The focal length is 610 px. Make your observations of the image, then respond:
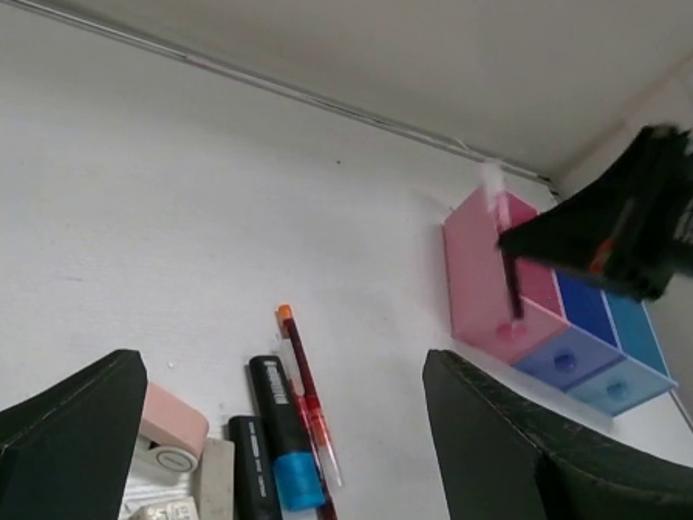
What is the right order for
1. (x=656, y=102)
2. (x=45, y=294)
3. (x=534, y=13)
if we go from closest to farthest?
(x=45, y=294)
(x=534, y=13)
(x=656, y=102)

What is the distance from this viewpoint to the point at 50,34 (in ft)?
1.63

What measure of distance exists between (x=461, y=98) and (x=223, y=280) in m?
0.48

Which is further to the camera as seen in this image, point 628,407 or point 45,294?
point 628,407

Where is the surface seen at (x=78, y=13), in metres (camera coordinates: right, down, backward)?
(-0.243, -0.223, -0.543)

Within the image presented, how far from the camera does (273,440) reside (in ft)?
1.21

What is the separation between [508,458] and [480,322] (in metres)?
0.47

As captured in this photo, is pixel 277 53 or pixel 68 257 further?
pixel 277 53

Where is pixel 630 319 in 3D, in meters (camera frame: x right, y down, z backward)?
(0.304, 0.065, -0.665)

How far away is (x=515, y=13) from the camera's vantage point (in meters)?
0.71

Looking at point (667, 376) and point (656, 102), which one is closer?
point (667, 376)

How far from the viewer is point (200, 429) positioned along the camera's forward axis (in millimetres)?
324

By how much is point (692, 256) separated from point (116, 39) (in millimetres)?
488

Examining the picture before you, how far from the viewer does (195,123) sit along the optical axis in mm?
536

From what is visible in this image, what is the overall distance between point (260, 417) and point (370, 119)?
446mm

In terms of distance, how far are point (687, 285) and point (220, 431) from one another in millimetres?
702

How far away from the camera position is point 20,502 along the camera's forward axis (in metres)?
0.08

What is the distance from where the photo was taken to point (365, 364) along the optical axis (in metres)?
0.47

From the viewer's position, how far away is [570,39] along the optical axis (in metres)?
0.76

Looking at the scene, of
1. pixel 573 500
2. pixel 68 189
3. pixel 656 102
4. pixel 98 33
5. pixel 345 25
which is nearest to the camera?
pixel 573 500

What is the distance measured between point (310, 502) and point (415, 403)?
152 mm

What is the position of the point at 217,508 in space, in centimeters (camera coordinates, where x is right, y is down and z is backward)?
(-7.1, 13.6, -32.0)

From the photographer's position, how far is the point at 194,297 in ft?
1.36
